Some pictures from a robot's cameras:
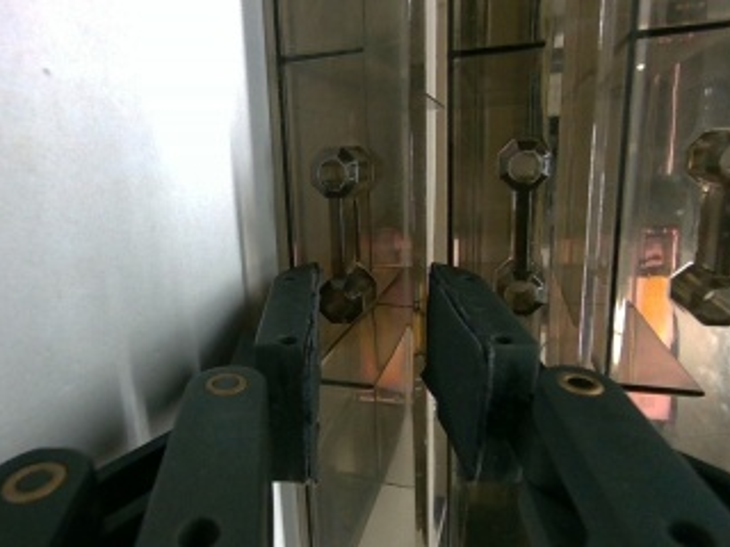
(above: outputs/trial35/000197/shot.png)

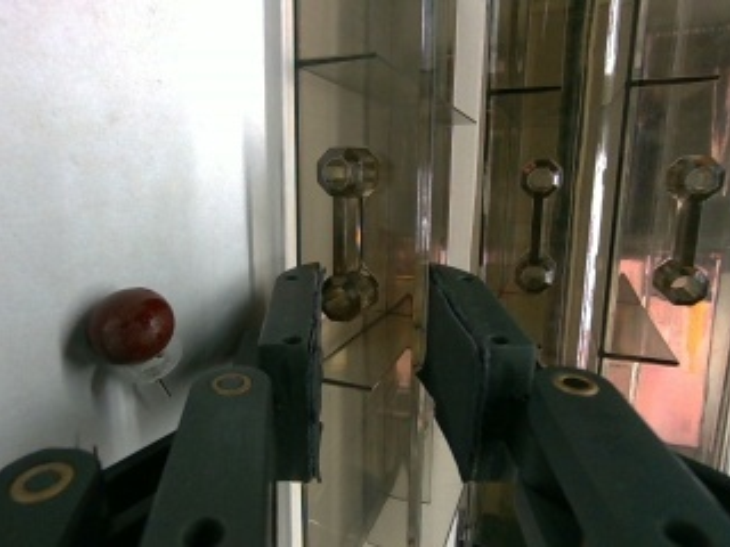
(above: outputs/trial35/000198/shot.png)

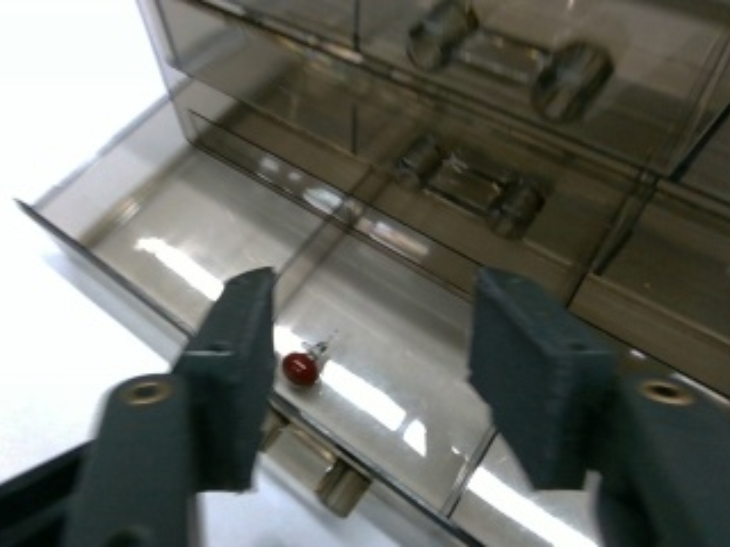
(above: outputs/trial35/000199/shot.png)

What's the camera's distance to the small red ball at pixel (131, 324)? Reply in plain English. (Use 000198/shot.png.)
2.4 inches.
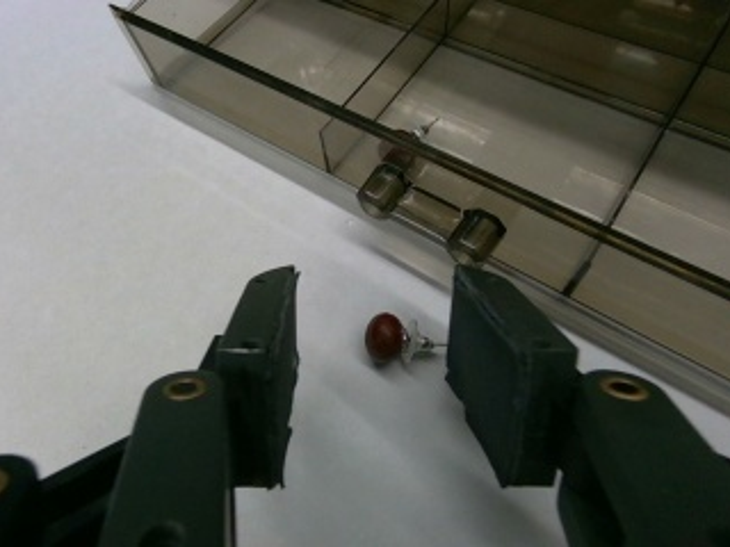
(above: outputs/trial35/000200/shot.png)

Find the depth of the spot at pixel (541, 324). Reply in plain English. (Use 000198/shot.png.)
5.6 inches.
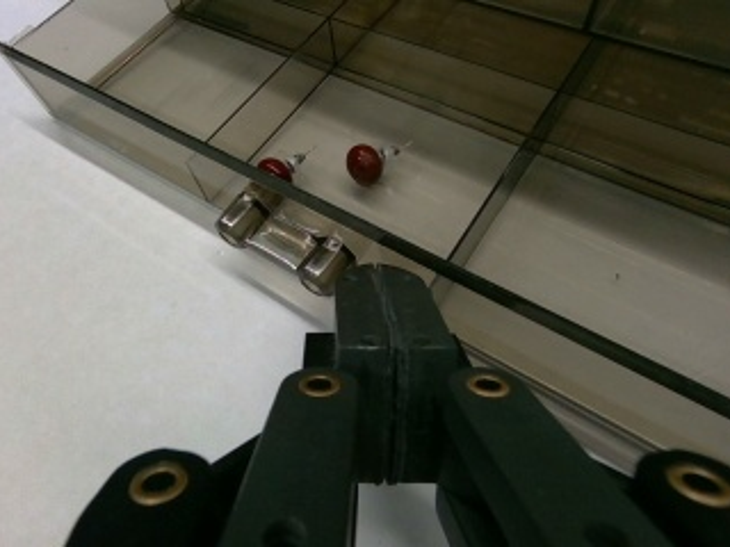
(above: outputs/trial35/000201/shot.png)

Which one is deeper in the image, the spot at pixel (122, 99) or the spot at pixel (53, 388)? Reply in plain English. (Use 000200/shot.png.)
The spot at pixel (122, 99) is more distant.
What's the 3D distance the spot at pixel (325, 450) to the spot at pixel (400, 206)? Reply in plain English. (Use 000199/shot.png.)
Straight line: 3.1 inches.
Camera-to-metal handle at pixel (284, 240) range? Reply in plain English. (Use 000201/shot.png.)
About 4.5 inches from the camera.
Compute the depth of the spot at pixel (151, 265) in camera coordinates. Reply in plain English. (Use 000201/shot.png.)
About 5.2 inches.
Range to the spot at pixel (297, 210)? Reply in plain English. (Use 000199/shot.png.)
It's roughly 7.1 inches from the lens.
